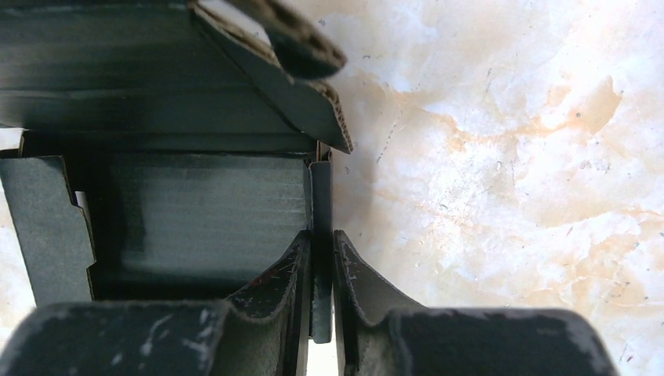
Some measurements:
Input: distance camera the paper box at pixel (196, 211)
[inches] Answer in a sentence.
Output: The camera is 6.1 inches from the paper box at pixel (196, 211).
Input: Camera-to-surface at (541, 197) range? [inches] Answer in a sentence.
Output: The camera is 5.6 inches from the surface at (541, 197).
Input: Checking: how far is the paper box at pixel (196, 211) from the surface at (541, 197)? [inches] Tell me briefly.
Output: About 6.0 inches apart.
